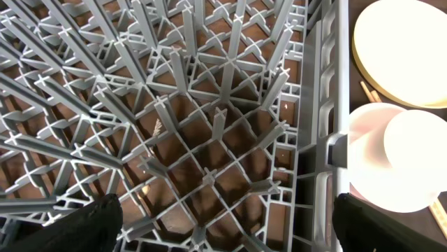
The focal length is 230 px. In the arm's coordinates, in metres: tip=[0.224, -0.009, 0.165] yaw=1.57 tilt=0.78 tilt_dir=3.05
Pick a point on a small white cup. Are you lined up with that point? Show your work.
Small white cup: pixel (411, 158)
Spot straight below the gripper: (211, 204)
Error right in the picture ≈ 0.175 m
Error up in the picture ≈ 0.040 m
Picture right, in the arm's axes = (cos(yaw), sin(yaw)) = (cos(1.57), sin(1.57)) = (0.001, 1.000)
Picture up, in the arm's axes = (-sin(yaw), cos(yaw)) = (-1.000, 0.001)
Move = error right × picture right + error up × picture up = 0.175 × (0.001, 1.000) + 0.040 × (-1.000, 0.001) = (-0.040, 0.175) m
New position = tip + move = (0.224, -0.009) + (-0.040, 0.175) = (0.184, 0.166) m
Length of the move = √((-0.040)² + 0.175²) = 0.180 m
Lined up (within 0.02 m)? 0.180 ≥ 0.02, so no
